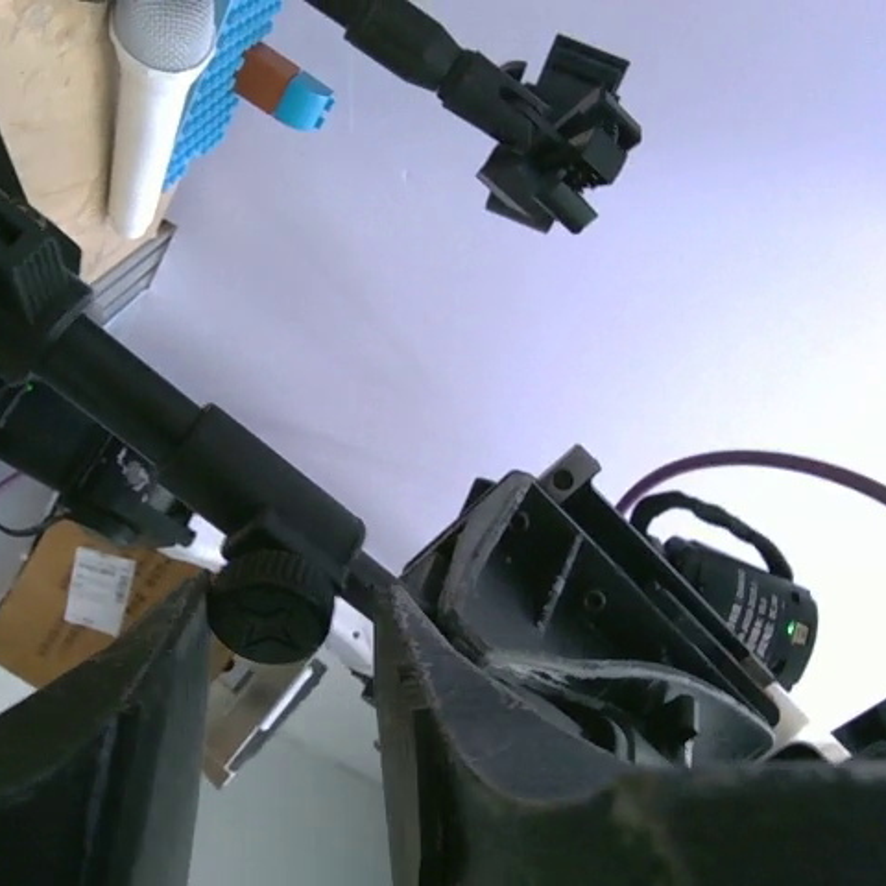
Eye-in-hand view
The fingertips would draw even with the white microphone after a forward move of 29.9 centimeters.
Relative to the jaws, the side-to-side position of the white microphone is 6.3 centimeters left.
